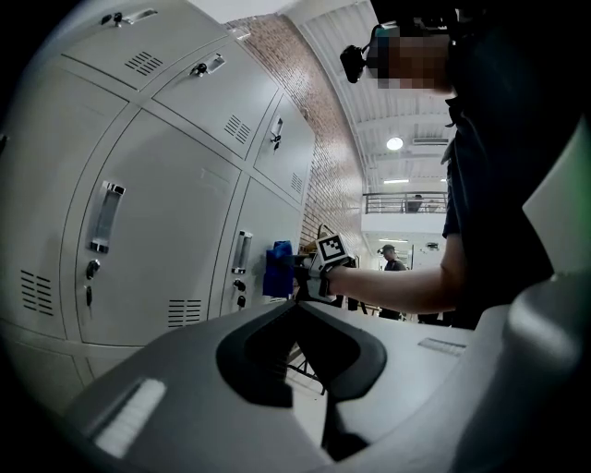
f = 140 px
Query: Would you say the spot at (x=179, y=279) lies more than 1.4 feet from where the camera is? Yes or no?
Result: No
Query: closest to cam between the cloth @ (x=277, y=269) and the spot at (x=343, y=144)?
Result: The cloth @ (x=277, y=269)
Query: what depth is the spot at (x=389, y=119) at
Result: Approx. 9.7 feet
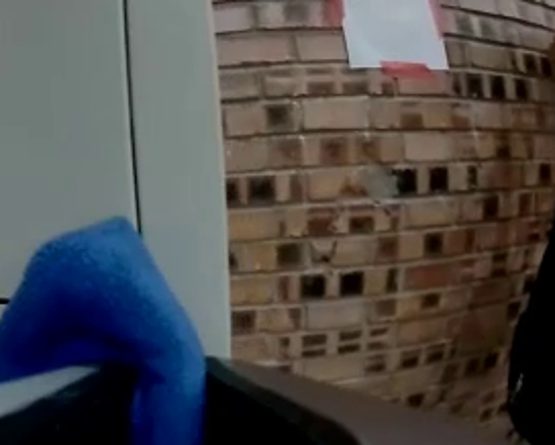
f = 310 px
Query: Would you say the brick wall @ (x=392, y=94) lies more than 2.7 feet from where the camera is? Yes or no?
Result: No
Query: what depth is the blue cloth @ (x=166, y=411) at
Result: Approx. 0.3 feet
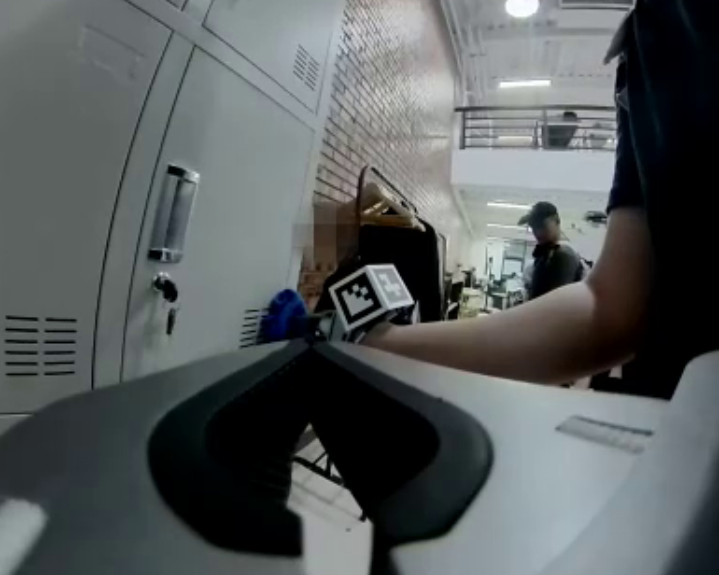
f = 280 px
Query: Would you say the cloth @ (x=281, y=316) lies more than 1.9 feet from where the camera is? Yes or no?
Result: No
Query: what depth is the spot at (x=118, y=348) at
Result: Approx. 0.8 feet
